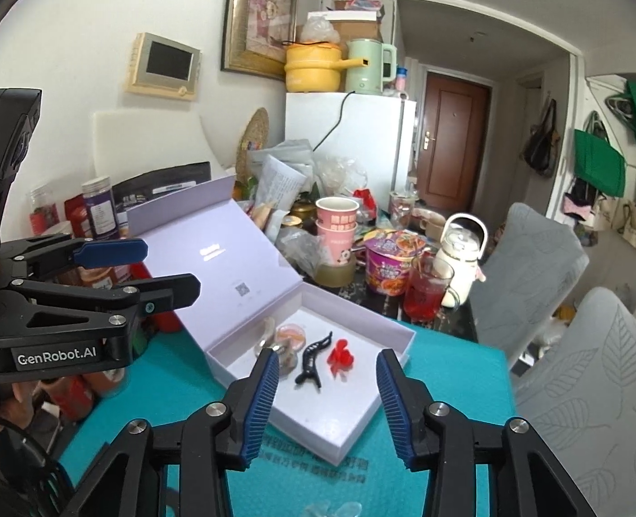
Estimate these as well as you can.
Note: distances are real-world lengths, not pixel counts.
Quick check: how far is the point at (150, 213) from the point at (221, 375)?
Somewhere around 27.3 centimetres.
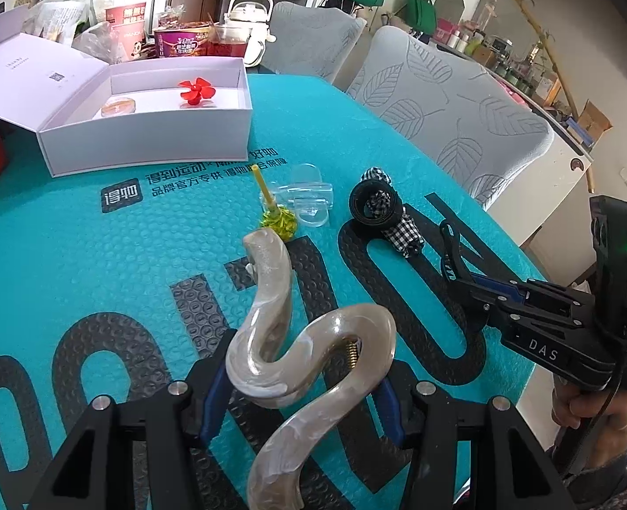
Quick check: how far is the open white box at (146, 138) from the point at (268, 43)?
Somewhere around 87.2 centimetres.
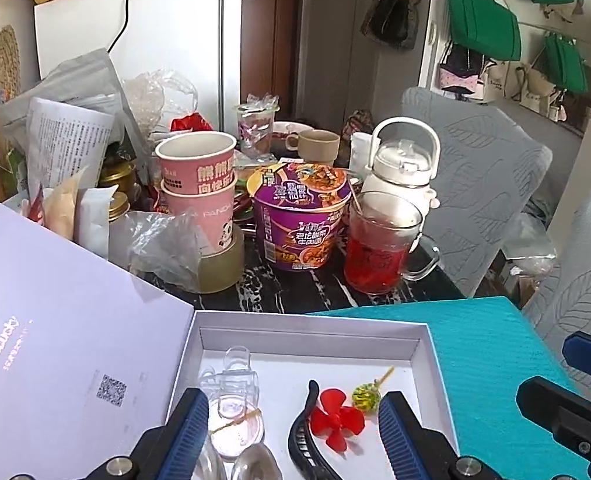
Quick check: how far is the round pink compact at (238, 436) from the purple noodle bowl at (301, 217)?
Somewhere around 25.0 centimetres.
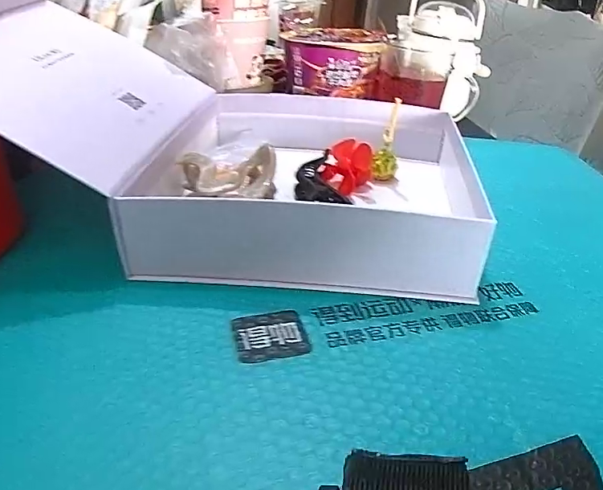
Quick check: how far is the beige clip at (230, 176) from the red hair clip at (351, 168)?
Somewhere around 9.9 centimetres.
